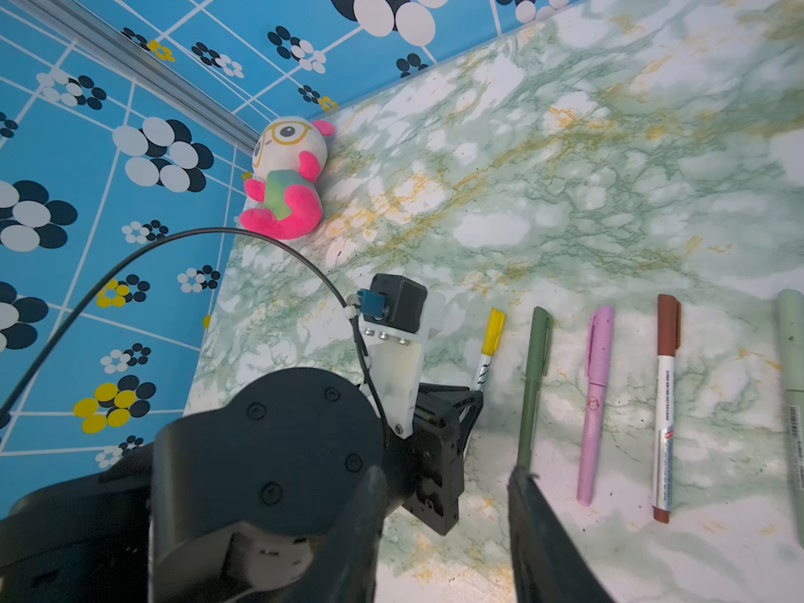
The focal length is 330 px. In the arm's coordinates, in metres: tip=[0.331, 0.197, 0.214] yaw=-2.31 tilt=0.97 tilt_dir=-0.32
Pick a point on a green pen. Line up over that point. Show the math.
Green pen: at (797, 329)
Spot straight below the gripper: (574, 454)
Error right in the image ≈ 0.140 m
Error up in the image ≈ 0.067 m
Image right, in the arm's axes = (cos(yaw), sin(yaw)) = (cos(-2.31), sin(-2.31)) = (-0.674, -0.739)
Image up, in the arm's axes = (-sin(yaw), cos(yaw)) = (0.739, -0.674)
Move = error right * image right + error up * image up = 0.140 * (-0.674, -0.739) + 0.067 * (0.739, -0.674) = (-0.045, -0.149) m
New position = tip + move = (0.331, 0.197) + (-0.045, -0.149) = (0.286, 0.048) m
Distance to move = sqrt((-0.045)^2 + (-0.149)^2) = 0.156 m
Lined up before moving (within 0.02 m)? 0.156 >= 0.02, so no
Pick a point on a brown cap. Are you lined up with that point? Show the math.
Brown cap: at (670, 308)
Spot straight below the gripper: (574, 454)
Error right in the image ≈ 0.080 m
Error up in the image ≈ 0.090 m
Image right, in the arm's axes = (cos(yaw), sin(yaw)) = (cos(-2.31), sin(-2.31)) = (-0.674, -0.739)
Image up, in the arm's axes = (-sin(yaw), cos(yaw)) = (0.739, -0.674)
Move = error right * image right + error up * image up = 0.080 * (-0.674, -0.739) + 0.090 * (0.739, -0.674) = (0.013, -0.120) m
New position = tip + move = (0.331, 0.197) + (0.013, -0.120) = (0.344, 0.077) m
Distance to move = sqrt(0.013^2 + (-0.120)^2) = 0.121 m
Lined up (within 0.02 m)? 0.121 >= 0.02, so no
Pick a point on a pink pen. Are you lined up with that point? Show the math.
Pink pen: at (603, 319)
Spot straight below the gripper: (574, 454)
Error right in the image ≈ 0.037 m
Error up in the image ≈ 0.090 m
Image right, in the arm's axes = (cos(yaw), sin(yaw)) = (cos(-2.31), sin(-2.31)) = (-0.674, -0.739)
Image up, in the arm's axes = (-sin(yaw), cos(yaw)) = (0.739, -0.674)
Move = error right * image right + error up * image up = 0.037 * (-0.674, -0.739) + 0.090 * (0.739, -0.674) = (0.042, -0.088) m
New position = tip + move = (0.331, 0.197) + (0.042, -0.088) = (0.373, 0.109) m
Distance to move = sqrt(0.042^2 + (-0.088)^2) = 0.098 m
Lined up (within 0.02 m)? 0.098 >= 0.02, so no
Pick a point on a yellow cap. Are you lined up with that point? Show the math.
Yellow cap: at (495, 325)
Spot straight below the gripper: (574, 454)
Error right in the image ≈ -0.053 m
Error up in the image ≈ 0.101 m
Image right, in the arm's axes = (cos(yaw), sin(yaw)) = (cos(-2.31), sin(-2.31)) = (-0.674, -0.739)
Image up, in the arm's axes = (-sin(yaw), cos(yaw)) = (0.739, -0.674)
Move = error right * image right + error up * image up = -0.053 * (-0.674, -0.739) + 0.101 * (0.739, -0.674) = (0.110, -0.029) m
New position = tip + move = (0.331, 0.197) + (0.110, -0.029) = (0.441, 0.168) m
Distance to move = sqrt(0.110^2 + (-0.029)^2) = 0.114 m
Lined up (within 0.02 m)? 0.114 >= 0.02, so no
